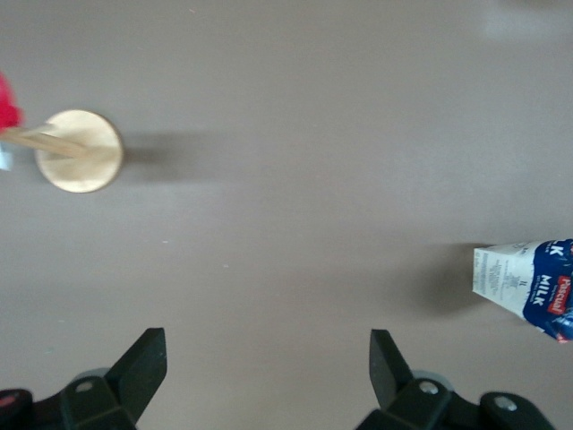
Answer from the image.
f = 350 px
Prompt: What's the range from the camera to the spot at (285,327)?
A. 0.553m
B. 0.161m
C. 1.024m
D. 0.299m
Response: A. 0.553m

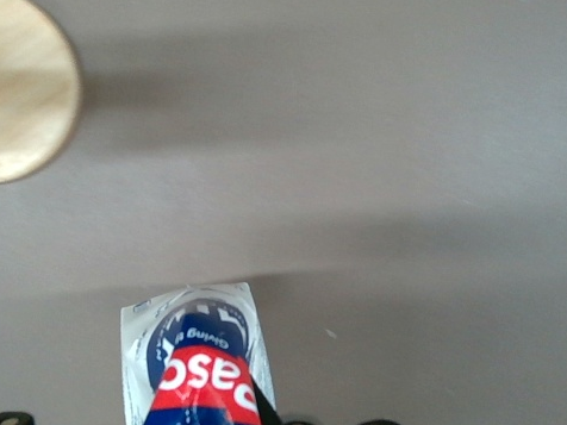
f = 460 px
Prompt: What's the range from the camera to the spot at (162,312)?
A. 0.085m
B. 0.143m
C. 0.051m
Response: B. 0.143m

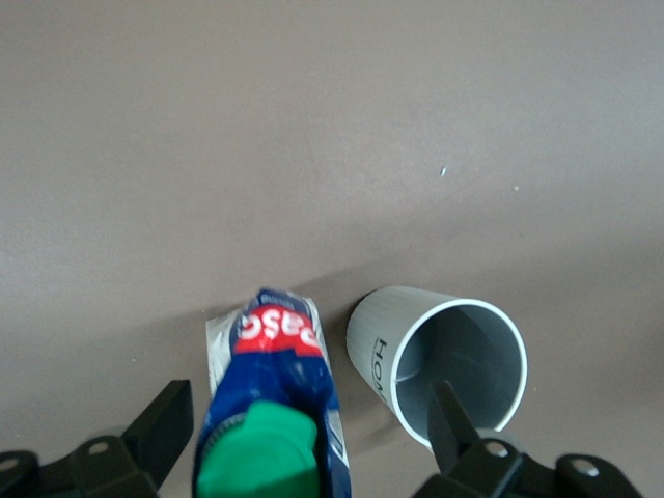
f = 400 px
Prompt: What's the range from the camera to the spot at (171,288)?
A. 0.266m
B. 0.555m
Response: A. 0.266m

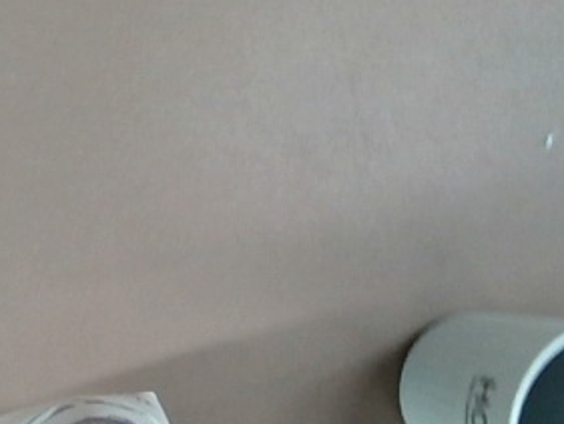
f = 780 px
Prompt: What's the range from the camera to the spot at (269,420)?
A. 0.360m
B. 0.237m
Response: A. 0.360m

